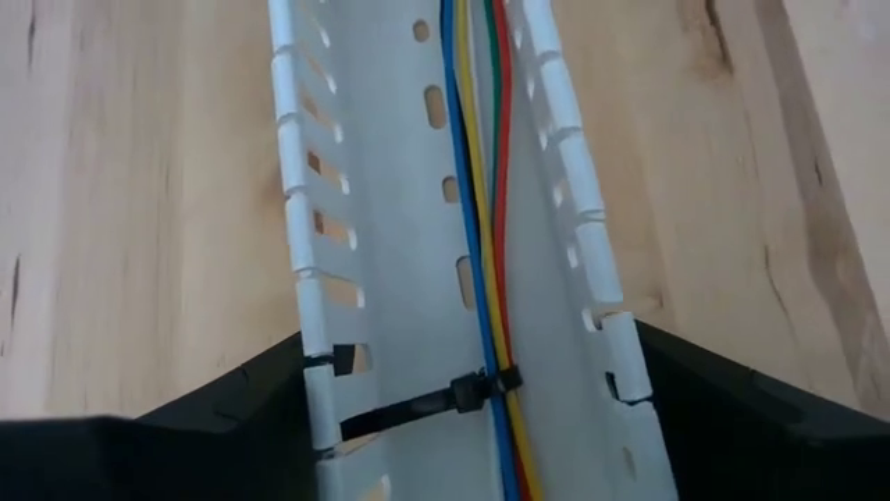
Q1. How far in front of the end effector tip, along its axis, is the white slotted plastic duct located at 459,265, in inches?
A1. 0.5 in

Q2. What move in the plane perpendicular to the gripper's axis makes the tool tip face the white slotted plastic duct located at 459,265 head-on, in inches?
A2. Left 0.3 in, up 0.5 in

